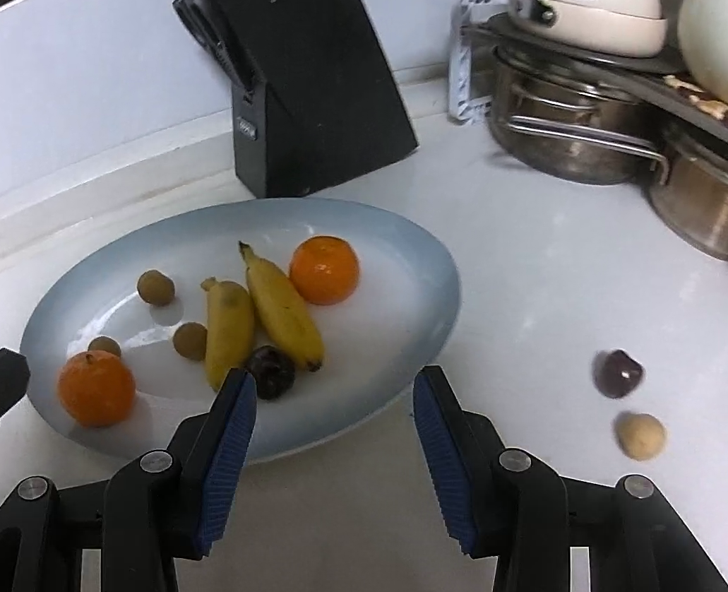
Calculate the distance from the surface at (x=433, y=433) to the surface at (x=466, y=39). (in inches) Roughly is fine. Answer: 17 in.
Calculate the distance from the surface at (x=234, y=277) to the surface at (x=509, y=456). (in inches) Roughly is fine. Answer: 11 in.
Calculate the distance from the surface at (x=39, y=70) to the surface at (x=591, y=47). (in inches) Roughly is fine. Answer: 20 in.
The surface at (x=526, y=359) or the surface at (x=466, y=39): which one is nearer the camera? Answer: The surface at (x=526, y=359).
Depth to the surface at (x=234, y=277), please. (in inches) Roughly is fine. Answer: 12 in.
From where the camera sits, does the surface at (x=591, y=47) lie nearer than the surface at (x=509, y=456)? Answer: No.
depth check: the surface at (x=433, y=433) vs the surface at (x=39, y=70), which is farther Answer: The surface at (x=39, y=70).
